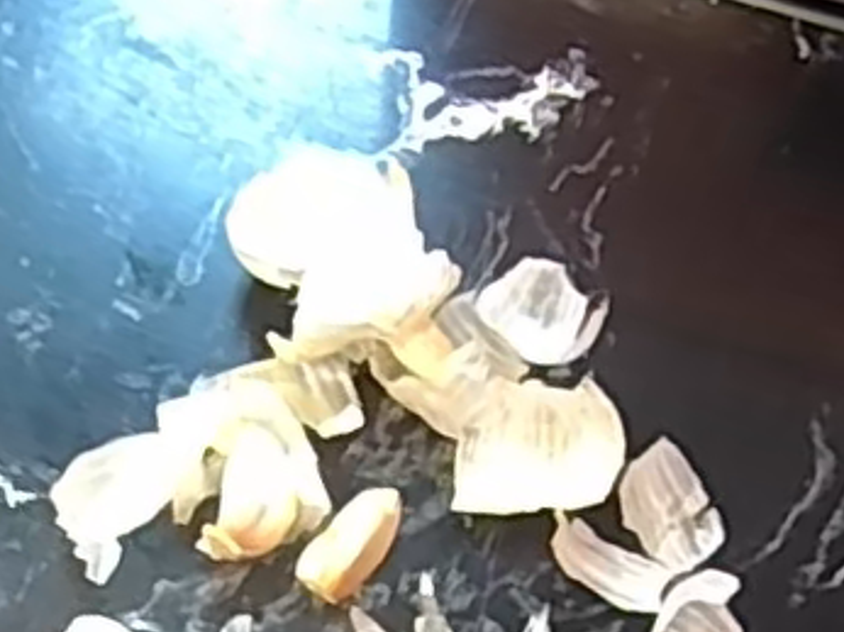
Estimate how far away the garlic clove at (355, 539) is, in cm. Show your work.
Edge pixels: (399, 493), (308, 592)
Real size ≈ 3.1 cm
Apparent size = √((399 - 308)² + (592 - 493)²) = 134 px
Focal length ≈ 1400 px
Distance = focal length × real size / apparent size = 1400 × 3.1 / 134 = 32.4 cm
